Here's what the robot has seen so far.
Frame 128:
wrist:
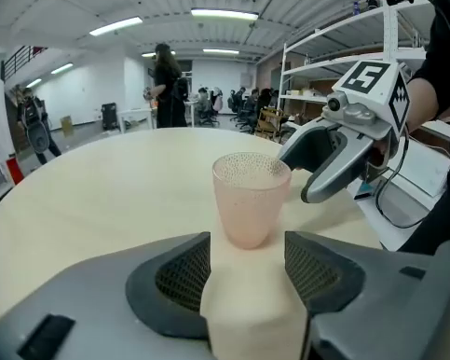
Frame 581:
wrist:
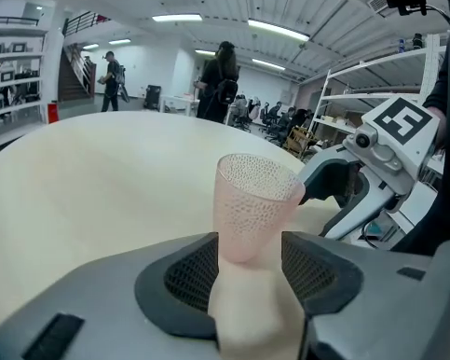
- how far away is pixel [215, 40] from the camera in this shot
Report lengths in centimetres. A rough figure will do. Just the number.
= 358
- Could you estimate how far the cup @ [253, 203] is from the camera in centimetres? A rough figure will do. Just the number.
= 10
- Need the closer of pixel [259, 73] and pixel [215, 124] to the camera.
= pixel [215, 124]
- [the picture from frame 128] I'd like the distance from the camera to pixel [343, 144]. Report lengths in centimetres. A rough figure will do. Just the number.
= 12
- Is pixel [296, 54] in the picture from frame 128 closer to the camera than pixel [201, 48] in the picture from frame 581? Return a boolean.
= True
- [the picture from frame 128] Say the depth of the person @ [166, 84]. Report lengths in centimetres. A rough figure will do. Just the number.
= 142
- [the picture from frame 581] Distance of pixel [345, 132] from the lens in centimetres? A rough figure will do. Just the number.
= 195
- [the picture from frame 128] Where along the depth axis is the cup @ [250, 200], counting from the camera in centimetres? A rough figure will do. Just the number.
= 12
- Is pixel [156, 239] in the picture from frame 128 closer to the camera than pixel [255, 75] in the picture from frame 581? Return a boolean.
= True
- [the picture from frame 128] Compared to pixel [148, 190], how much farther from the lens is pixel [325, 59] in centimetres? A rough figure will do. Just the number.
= 122
